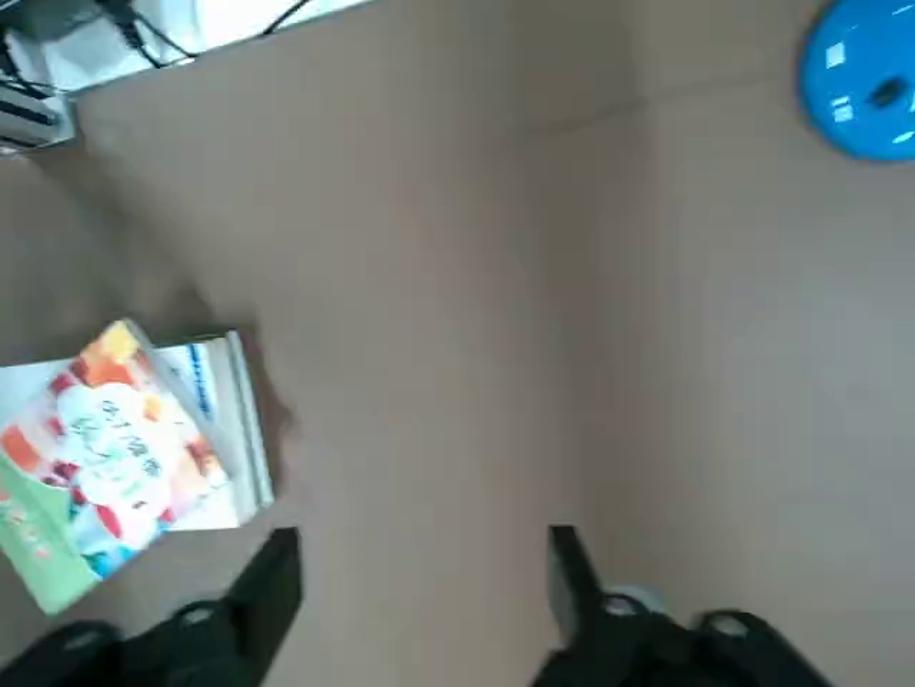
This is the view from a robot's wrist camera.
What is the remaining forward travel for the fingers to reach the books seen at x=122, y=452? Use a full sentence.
Along the gripper's pointing direction, the books seen at x=122, y=452 lies ahead of the fingertips by 32.3cm.
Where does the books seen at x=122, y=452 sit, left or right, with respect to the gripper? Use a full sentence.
To line up with the books seen at x=122, y=452, the gripper must shift left.
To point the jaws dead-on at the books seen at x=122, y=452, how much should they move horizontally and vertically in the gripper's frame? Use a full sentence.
The alignment correction needed for the books seen at x=122, y=452 in the tool frame is 29.1cm left and 7.8cm down.
